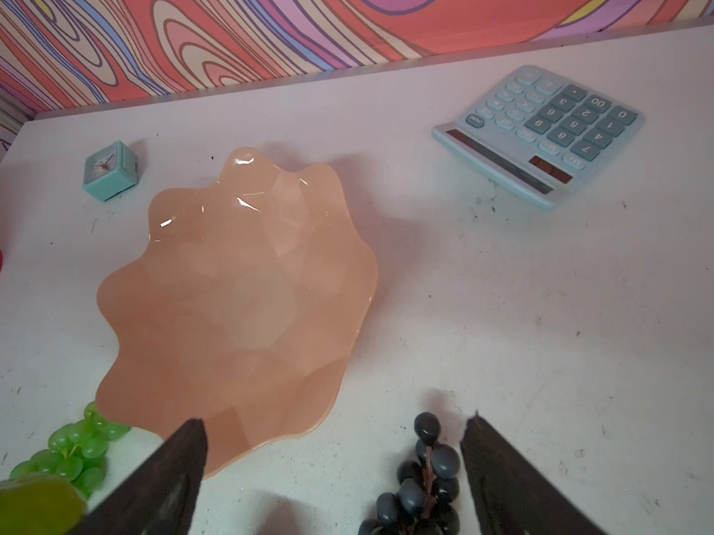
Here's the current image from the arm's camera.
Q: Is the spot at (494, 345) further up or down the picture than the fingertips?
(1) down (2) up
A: (2)
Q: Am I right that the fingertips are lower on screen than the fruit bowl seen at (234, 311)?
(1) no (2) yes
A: (2)
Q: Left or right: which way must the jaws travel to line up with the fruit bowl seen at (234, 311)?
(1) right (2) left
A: (2)
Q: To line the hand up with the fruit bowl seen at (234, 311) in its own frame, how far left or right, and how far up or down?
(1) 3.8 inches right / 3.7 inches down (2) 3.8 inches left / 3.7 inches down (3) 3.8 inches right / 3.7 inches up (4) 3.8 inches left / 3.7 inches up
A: (2)
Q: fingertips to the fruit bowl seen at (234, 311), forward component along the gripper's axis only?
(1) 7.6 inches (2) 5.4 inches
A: (1)
